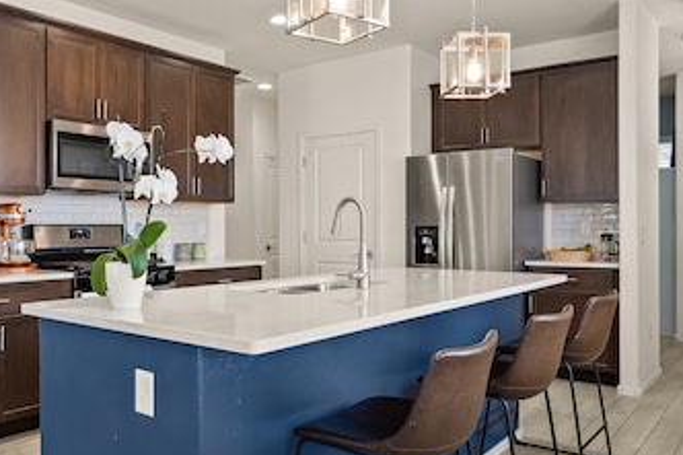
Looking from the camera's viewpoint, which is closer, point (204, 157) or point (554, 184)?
point (204, 157)

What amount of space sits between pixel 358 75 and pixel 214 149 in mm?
3988

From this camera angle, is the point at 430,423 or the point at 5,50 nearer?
the point at 430,423

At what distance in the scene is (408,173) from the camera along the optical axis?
229 inches

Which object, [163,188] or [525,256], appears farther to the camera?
[525,256]

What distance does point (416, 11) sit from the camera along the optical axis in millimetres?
4902

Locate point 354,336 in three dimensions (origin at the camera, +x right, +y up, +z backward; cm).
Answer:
(4, -38, -236)

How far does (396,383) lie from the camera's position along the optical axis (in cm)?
262

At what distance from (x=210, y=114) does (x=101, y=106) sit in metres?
1.02

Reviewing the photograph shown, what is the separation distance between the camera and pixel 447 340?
301 cm

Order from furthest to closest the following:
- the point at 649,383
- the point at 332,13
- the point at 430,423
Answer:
the point at 649,383 → the point at 332,13 → the point at 430,423

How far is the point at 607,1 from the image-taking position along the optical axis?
188 inches

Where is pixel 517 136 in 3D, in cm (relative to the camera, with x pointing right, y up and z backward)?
(143, 75, -569)

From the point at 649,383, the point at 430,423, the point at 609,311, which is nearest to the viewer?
the point at 430,423

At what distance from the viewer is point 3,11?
3760 millimetres

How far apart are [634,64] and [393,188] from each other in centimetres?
207

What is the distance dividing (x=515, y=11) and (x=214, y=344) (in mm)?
4108

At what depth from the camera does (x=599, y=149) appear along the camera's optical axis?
17.6 feet

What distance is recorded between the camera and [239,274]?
17.0 feet

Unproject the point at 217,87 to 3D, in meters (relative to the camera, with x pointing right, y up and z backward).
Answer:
(-1.00, 1.11, -5.28)

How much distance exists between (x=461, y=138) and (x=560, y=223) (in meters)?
1.11

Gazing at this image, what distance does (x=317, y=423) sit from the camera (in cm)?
206

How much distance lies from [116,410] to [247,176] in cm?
611
